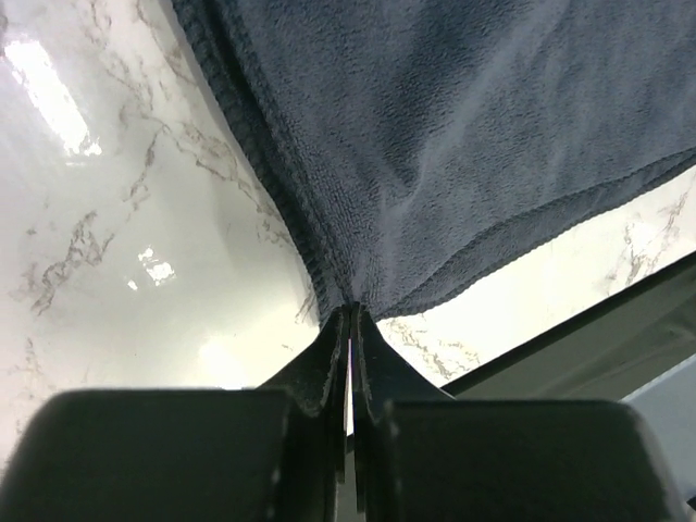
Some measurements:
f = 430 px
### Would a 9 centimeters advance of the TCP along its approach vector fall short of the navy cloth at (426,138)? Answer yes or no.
no

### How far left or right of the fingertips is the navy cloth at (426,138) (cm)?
right: 2.7 centimeters

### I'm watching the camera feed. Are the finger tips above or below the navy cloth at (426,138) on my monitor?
below

